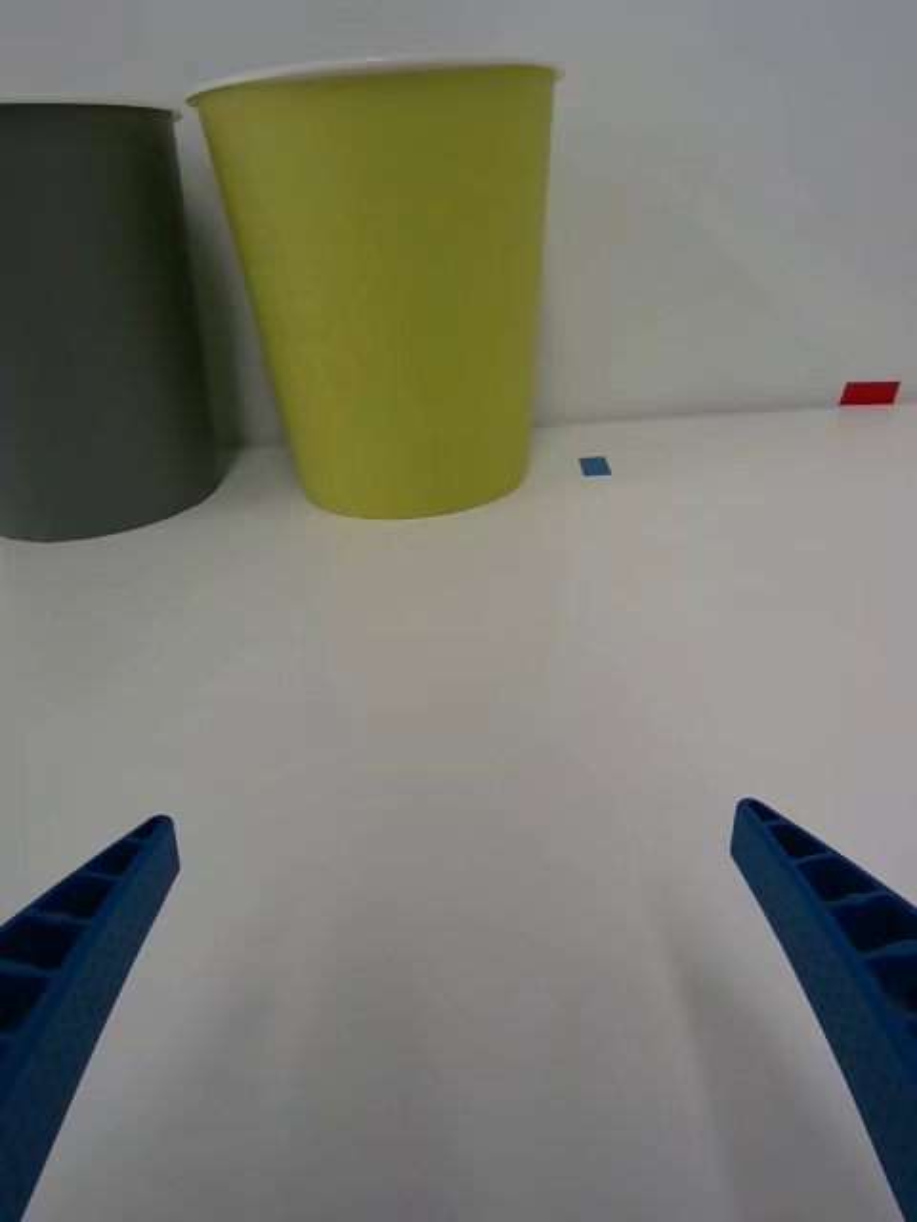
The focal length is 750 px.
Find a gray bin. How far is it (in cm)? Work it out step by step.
Location: (104, 396)
Opposite edges: (108, 105), (108, 533)
Size in pixels = 533 - 105 = 428 px
True size ~ 23.5 cm
Depth = focal length * true size / size in pixels = 750 * 23.5 / 428 = 41.2 cm
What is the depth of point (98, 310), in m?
0.419
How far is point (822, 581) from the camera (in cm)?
36.3
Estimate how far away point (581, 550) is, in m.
0.409
